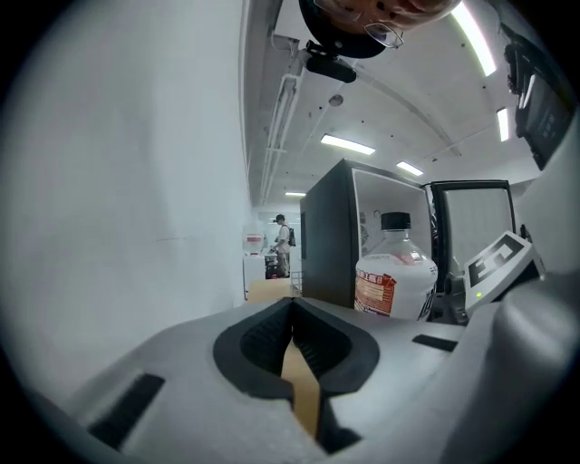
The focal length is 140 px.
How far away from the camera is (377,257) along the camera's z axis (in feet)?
0.390

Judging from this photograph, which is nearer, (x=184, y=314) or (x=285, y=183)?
(x=184, y=314)

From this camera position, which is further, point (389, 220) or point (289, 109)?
point (289, 109)

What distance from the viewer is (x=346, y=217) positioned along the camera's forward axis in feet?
0.957

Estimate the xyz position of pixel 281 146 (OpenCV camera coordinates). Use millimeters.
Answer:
(-168, -1569, 2262)

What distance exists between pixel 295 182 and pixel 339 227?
16.658ft

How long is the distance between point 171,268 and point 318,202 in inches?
17.00

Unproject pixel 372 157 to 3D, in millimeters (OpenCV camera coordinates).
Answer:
(2568, -2343, 3595)

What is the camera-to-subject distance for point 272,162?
287.3 cm

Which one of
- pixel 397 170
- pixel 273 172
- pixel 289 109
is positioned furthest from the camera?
pixel 397 170

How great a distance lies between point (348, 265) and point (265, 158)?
2881 mm

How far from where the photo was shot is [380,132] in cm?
261.9

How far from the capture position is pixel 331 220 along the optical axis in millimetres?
358

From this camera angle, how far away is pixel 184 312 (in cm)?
25.3

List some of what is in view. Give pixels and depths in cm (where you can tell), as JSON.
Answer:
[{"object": "person", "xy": [283, 236]}, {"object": "black fridge", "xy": [328, 235], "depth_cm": 37.2}, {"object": "drink", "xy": [391, 277], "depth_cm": 9.6}]

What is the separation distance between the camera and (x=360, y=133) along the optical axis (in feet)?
9.072

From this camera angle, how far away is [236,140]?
1028mm

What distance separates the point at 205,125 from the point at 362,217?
0.689 metres
